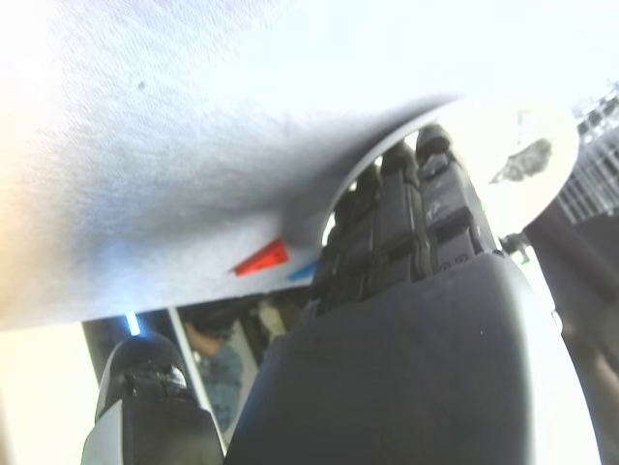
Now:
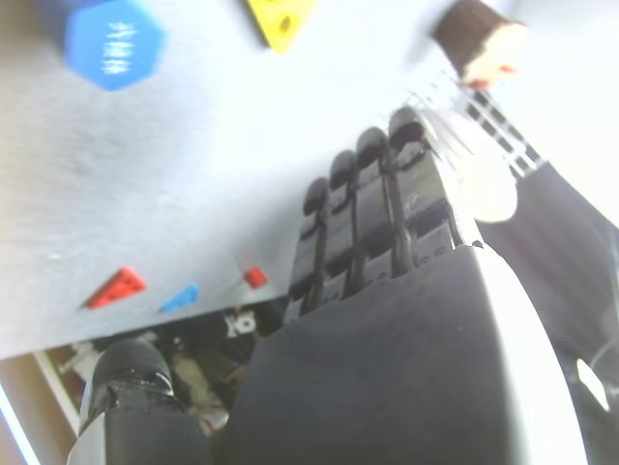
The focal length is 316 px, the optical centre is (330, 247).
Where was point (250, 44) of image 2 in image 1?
out of view
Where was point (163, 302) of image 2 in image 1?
[293, 272]
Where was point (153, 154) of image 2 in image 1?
[365, 114]
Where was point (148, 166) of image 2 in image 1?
[353, 129]
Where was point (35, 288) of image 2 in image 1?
[199, 252]
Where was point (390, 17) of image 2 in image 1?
out of view
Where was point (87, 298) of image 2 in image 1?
[237, 265]
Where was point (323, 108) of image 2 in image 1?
[564, 68]
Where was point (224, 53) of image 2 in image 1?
out of view
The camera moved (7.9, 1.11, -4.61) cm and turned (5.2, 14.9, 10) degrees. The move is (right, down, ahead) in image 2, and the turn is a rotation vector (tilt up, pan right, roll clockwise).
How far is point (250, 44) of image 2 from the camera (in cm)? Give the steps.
Match in image 1: out of view, so can't triangulate
Estimated depth ≈ 18.2 cm
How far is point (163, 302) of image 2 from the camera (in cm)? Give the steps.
Match in image 1: (293, 272)
Lens distortion: small
Corrected for the turn = (293, 272) rotated by (-5.2, -14.9, -10) degrees = (212, 318)
Parallax in x = 212 - 163 = 49 px
Pixels from centre = 212 - 330 = -118 px
Depth = (focal length × move right - pixels from centre × move ahead) / parallax = (316 × 7.9 - (-118) × (-4.61)) / 49 = (2496.4 - 543.98) / 49 = 1952.42 / 49 = 39.8 cm
